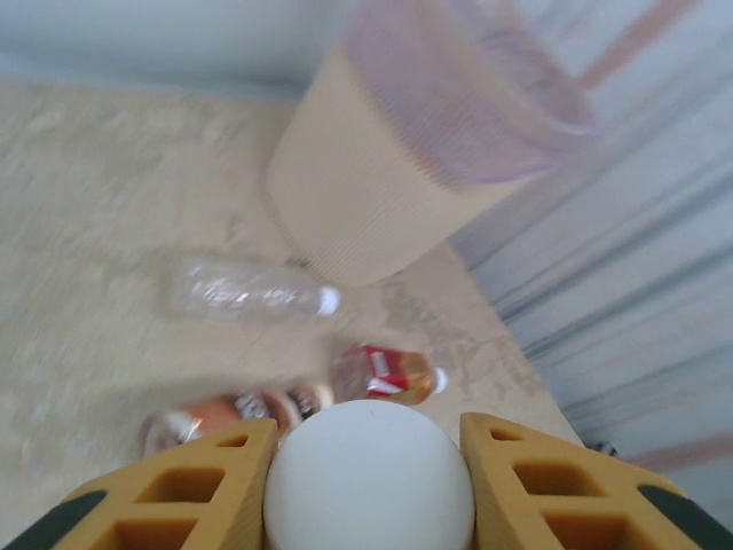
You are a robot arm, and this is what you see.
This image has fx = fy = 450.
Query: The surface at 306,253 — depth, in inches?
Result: The depth is 20.7 in.
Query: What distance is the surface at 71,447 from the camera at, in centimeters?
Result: Roughly 31.0 cm.
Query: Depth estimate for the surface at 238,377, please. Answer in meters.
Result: Close to 0.411 m.
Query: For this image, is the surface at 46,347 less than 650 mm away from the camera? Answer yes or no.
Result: Yes
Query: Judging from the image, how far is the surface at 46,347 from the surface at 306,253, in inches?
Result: Around 10.7 in.
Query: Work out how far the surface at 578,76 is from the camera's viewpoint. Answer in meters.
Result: 0.643 m.
